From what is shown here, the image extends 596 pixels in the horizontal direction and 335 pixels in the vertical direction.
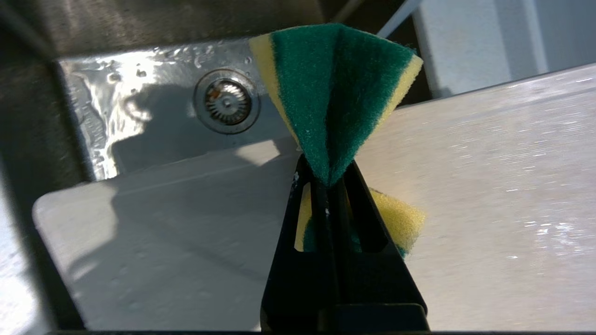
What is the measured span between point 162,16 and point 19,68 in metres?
0.189

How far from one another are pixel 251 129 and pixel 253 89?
76mm

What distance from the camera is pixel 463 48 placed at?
504 millimetres

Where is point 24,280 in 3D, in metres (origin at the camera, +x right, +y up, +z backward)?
(-0.232, -0.093, -0.258)

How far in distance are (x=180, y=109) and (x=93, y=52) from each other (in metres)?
0.147

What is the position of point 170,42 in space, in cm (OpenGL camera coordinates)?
(-20.9, 21.5, -50.1)

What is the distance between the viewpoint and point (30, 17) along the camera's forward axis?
364mm

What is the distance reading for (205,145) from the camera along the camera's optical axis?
0.534m

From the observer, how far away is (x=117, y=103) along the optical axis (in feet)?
1.580

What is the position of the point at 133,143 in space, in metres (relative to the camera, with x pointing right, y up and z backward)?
(-0.265, 0.046, -0.490)

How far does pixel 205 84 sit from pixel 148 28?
12.1cm

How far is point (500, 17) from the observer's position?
52.3 cm

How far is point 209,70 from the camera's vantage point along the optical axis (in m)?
0.543

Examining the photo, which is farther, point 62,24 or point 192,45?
point 192,45

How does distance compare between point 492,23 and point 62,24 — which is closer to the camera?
point 62,24

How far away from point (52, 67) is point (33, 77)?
4.7cm

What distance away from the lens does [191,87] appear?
1.736 feet

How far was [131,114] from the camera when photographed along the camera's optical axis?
0.490m

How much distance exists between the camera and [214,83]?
545mm
